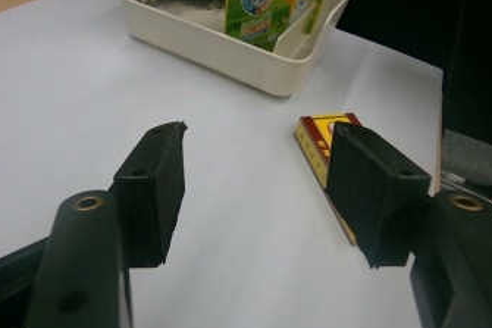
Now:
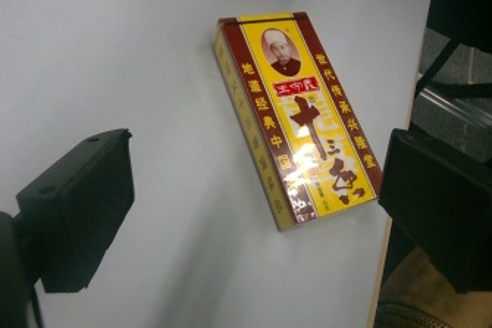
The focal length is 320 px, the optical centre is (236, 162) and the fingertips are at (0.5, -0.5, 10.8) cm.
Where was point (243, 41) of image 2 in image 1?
[316, 128]
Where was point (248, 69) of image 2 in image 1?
[322, 144]
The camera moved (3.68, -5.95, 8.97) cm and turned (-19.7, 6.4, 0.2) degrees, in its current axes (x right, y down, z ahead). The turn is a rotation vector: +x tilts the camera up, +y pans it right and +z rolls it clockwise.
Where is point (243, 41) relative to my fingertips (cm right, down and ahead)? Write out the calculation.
Same point in image 1: (316, 128)
Lens distortion: small
Without the rotation = (316, 128) rotated by (19.7, -6.4, -0.2) degrees = (284, 9)
Shift in x = 284 − 243 = 41 px
Pixels from centre = 284 − 236 = 48 px
Depth = (focal length × move right − pixels from centre × move ahead) ÷ shift = (320 × 3.68 − 48 × 8.97) ÷ 41 = (1177.6 − 430.56) ÷ 41 = 747.04 ÷ 41 = 18.2 cm
Right of the camera = (x − centre x) × depth ÷ focal length = (243 − 236) × 18.2 ÷ 320 = 0.4 cm
Down from the camera = (y − centre y) × depth ÷ focal length = (41 − 162) × 18.2 ÷ 320 = -6.9 cm
From the fingertips = (right, down, depth) − fingertips = (0.4, -6.9, 18.2) − (0.5, -0.5, 10.8) = (-0.1, -6.4, 7.4) cm
Between the fingers? no
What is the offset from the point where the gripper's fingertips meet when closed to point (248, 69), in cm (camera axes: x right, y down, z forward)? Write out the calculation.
Same point in image 1: (322, 144)
Lens distortion: small
Without the rotation = (322, 144) rotated by (19.7, -6.4, -0.2) degrees = (289, 28)
Shift in x = 289 − 248 = 41 px
Pixels from centre = 289 − 236 = 53 px
Depth = (focal length × move right − pixels from centre × move ahead) ÷ shift = (320 × 3.68 − 53 × 8.97) ÷ 41 = (1177.6 − 475.41) ÷ 41 = 702.19 ÷ 41 = 17.1 cm
Right of the camera = (x − centre x) × depth ÷ focal length = (248 − 236) × 17.1 ÷ 320 = 0.6 cm
Down from the camera = (y − centre y) × depth ÷ focal length = (69 − 162) × 17.1 ÷ 320 = -5.0 cm
From the fingertips = (right, down, depth) − fingertips = (0.6, -5.0, 17.1) − (0.5, -0.5, 10.8) = (0.1, -4.5, 6.3) cm
Between the fingers? no
